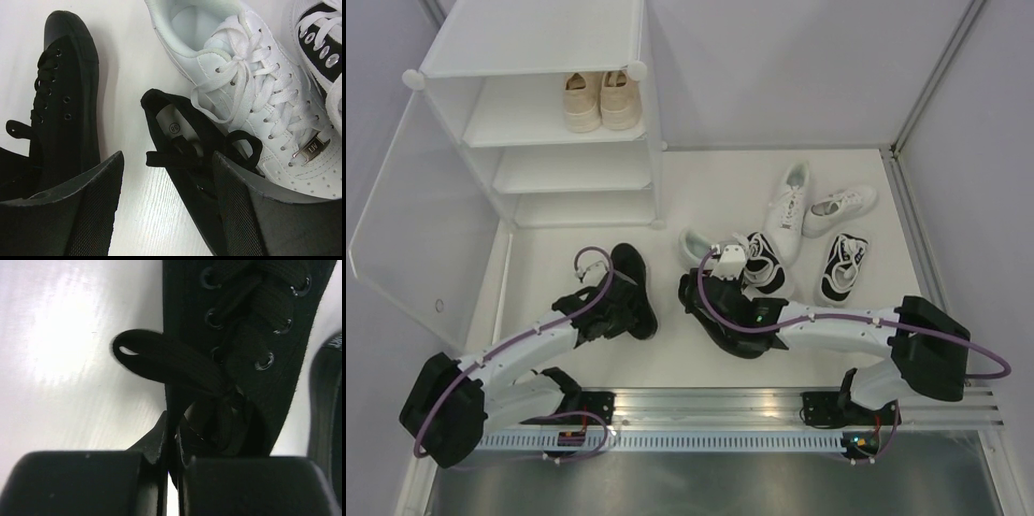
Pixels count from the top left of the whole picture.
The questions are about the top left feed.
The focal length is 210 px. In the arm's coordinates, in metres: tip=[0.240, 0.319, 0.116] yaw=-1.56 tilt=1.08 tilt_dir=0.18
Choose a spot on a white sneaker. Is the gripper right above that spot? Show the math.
White sneaker: pixel (240, 80)
Spot straight below the gripper: (179, 159)
Gap right in the picture ~ 0.053 m
Gap up in the picture ~ 0.050 m
Picture right, in the arm's axes = (cos(yaw), sin(yaw)) = (cos(-1.56), sin(-1.56)) = (0.011, -1.000)
Picture up, in the arm's axes = (-sin(yaw), cos(yaw)) = (1.000, 0.011)
Move = gap right * picture right + gap up * picture up = 0.053 * (0.011, -1.000) + 0.050 * (1.000, 0.011) = (0.051, -0.052) m
Target = tip + move = (0.240, 0.319) + (0.051, -0.052) = (0.291, 0.267) m
Distance to move = sqrt(0.051**2 + (-0.052)**2) = 0.073 m
Lined up (within 0.02 m)? 0.073 >= 0.02, so no
